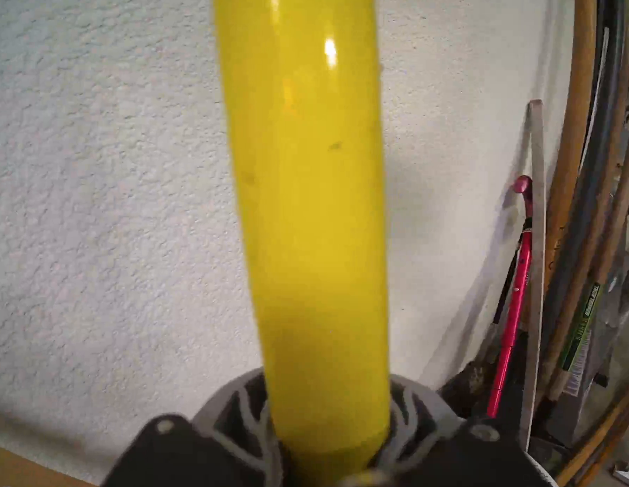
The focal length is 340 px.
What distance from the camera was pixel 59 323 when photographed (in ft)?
0.626

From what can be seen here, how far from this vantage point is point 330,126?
0.210ft

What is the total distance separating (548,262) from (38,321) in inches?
26.20

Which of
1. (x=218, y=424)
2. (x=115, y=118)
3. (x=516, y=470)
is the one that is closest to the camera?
(x=516, y=470)

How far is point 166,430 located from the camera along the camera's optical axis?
7.4 centimetres

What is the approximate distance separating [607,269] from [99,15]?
0.895m

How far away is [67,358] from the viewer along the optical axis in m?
0.200

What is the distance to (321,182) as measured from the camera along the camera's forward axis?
2.59 inches

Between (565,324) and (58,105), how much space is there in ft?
2.740

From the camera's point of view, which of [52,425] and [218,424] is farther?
[52,425]

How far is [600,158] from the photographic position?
23.38 inches

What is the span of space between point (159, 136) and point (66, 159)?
52 mm

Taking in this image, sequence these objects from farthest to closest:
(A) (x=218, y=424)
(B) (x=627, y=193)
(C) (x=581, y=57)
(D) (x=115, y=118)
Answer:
(B) (x=627, y=193) → (C) (x=581, y=57) → (D) (x=115, y=118) → (A) (x=218, y=424)

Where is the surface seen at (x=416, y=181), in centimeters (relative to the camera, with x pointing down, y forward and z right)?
(-7.0, 37.7, 11.3)

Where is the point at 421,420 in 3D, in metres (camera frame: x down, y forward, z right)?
(0.049, 0.089, 0.030)

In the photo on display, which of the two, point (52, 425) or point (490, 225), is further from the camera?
point (490, 225)

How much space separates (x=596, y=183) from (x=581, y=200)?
1.80 inches

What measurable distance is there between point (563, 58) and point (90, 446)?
0.861 m

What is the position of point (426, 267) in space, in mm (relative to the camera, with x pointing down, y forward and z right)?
(31, 460, 154)

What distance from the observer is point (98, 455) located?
9.11 inches

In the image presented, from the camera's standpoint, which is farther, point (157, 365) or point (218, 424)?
point (157, 365)

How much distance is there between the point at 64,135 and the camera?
16.6 cm

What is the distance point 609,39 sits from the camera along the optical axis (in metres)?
0.550
